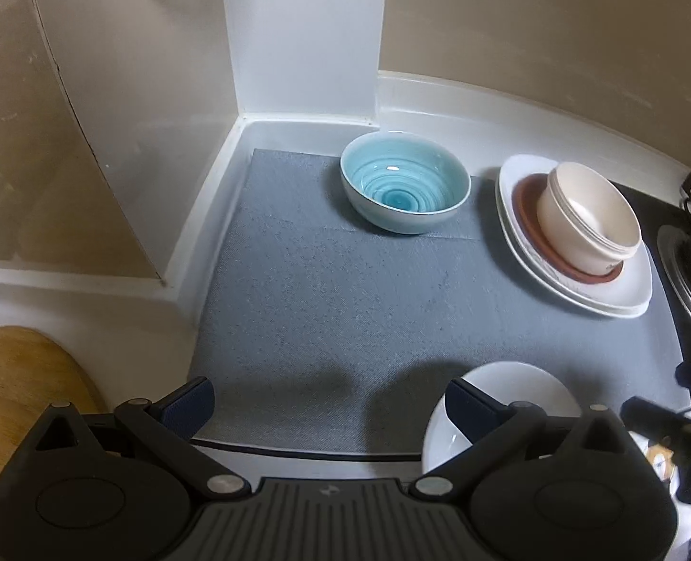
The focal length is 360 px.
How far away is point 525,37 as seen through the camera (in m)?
0.352

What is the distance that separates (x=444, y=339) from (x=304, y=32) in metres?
0.299

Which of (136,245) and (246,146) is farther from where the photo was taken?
(246,146)

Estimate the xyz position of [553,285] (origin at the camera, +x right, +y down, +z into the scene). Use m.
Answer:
(0.185, 0.003, 0.275)

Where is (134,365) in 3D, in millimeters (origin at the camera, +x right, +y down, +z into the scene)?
(-167, 66, 240)

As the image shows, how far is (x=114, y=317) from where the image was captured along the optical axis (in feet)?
0.800

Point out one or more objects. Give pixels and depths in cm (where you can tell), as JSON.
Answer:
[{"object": "cream bowl", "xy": [589, 217]}, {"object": "grey mat", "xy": [333, 301], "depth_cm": 27.9}, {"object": "wooden board", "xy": [13, 396]}, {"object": "small white dish", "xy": [510, 387], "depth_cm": 19.0}, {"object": "light blue bowl", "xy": [406, 187], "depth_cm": 35.1}]

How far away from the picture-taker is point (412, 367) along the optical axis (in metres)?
0.255

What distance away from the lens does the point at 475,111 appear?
45.3 centimetres

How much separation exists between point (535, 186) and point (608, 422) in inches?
13.08

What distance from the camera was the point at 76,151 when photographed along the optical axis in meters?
0.127

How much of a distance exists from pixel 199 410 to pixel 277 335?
0.475 feet

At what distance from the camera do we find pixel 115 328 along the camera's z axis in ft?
0.828

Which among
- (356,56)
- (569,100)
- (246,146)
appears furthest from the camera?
(569,100)

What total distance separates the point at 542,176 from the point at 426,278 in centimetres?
20.5

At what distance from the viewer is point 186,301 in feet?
0.784

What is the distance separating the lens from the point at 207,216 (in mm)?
266

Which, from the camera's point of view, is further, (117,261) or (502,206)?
(502,206)
